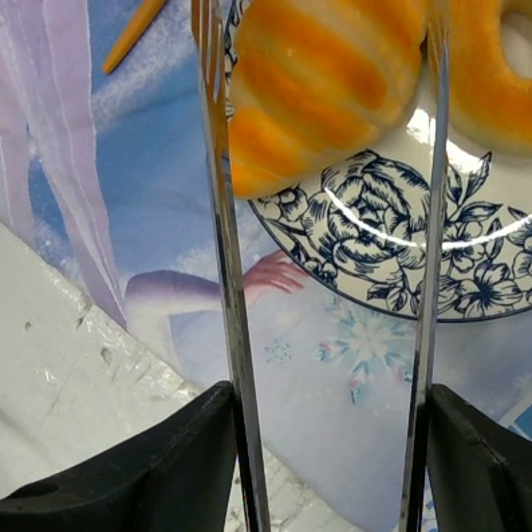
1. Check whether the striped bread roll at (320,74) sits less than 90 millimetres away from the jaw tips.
nope
